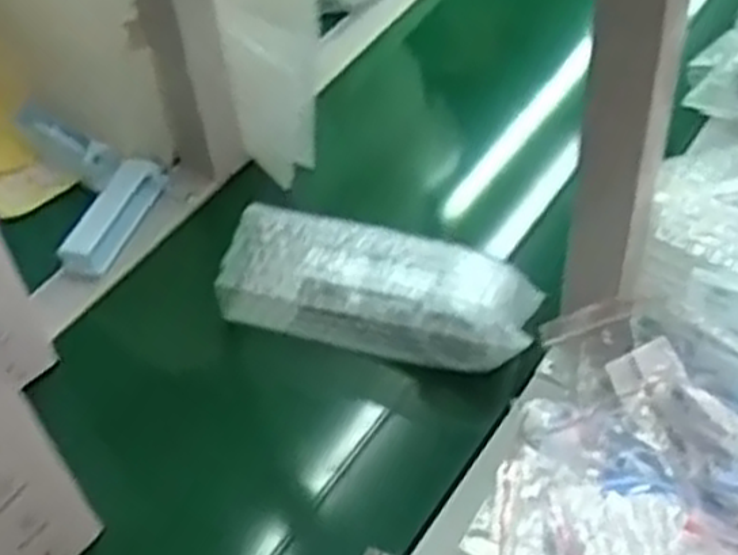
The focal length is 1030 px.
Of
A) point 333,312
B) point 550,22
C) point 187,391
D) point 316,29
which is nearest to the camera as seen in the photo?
point 333,312

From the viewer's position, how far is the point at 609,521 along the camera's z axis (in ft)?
1.84

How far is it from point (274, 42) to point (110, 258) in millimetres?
203

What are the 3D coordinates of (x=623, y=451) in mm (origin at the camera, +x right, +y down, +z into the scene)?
(151, 103, 609)

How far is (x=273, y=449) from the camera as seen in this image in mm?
1042

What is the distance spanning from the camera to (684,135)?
727mm

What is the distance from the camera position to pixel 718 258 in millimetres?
608

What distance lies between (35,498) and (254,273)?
20.4 cm

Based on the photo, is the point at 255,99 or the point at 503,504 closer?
the point at 503,504

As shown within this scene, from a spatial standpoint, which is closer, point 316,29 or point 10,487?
point 10,487

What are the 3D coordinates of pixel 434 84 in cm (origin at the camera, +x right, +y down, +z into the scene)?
(11.0, -32.3, 173.3)

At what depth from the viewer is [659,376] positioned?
2.010 ft

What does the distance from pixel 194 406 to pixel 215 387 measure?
0.091ft

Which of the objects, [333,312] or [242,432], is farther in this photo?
[242,432]

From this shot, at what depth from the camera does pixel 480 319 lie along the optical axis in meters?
0.66

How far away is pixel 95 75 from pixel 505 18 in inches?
38.12

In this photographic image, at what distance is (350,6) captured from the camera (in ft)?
3.08

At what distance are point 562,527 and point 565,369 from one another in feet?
0.46

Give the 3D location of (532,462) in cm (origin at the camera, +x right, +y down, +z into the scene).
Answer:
(9.6, 10.9, 60.6)

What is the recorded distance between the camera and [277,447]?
1.04 metres

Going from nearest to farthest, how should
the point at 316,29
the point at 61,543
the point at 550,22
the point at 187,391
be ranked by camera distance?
the point at 61,543
the point at 316,29
the point at 187,391
the point at 550,22

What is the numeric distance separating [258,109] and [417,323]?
0.789ft

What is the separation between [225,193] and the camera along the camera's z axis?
87.3 cm
